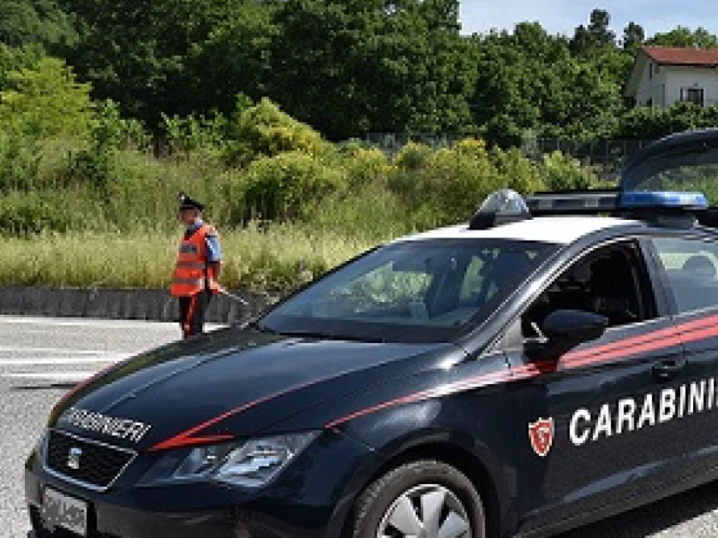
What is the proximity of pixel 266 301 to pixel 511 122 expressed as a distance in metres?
64.3

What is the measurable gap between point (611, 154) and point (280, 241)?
2853 cm

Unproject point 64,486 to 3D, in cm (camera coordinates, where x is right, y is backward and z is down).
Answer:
(-102, -407, 77)

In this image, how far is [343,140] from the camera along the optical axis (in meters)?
73.1

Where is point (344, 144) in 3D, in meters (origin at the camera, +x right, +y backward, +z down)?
(-0.62, -52.97, -5.73)

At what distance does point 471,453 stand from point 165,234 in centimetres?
1782

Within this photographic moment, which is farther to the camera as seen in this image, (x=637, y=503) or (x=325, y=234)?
(x=325, y=234)

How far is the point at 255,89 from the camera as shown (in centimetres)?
7840

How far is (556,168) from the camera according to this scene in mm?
34257

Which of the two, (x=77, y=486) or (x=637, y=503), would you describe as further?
(x=637, y=503)

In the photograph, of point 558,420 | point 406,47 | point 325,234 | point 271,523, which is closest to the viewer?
point 271,523

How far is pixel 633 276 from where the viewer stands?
5009 mm

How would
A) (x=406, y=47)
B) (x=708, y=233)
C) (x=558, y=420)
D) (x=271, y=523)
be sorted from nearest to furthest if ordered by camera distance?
(x=271, y=523), (x=558, y=420), (x=708, y=233), (x=406, y=47)

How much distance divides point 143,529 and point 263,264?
14.8m

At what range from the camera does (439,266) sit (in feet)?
16.6

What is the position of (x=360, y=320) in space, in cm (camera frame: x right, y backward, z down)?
(1, -479, 22)

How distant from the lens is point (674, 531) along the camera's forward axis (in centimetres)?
526

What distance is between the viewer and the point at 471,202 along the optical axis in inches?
970

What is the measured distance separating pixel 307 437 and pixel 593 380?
1356mm

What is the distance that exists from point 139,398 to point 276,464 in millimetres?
709

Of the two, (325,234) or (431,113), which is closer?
(325,234)

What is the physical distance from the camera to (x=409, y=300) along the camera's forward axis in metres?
4.84

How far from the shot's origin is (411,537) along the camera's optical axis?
3890 millimetres
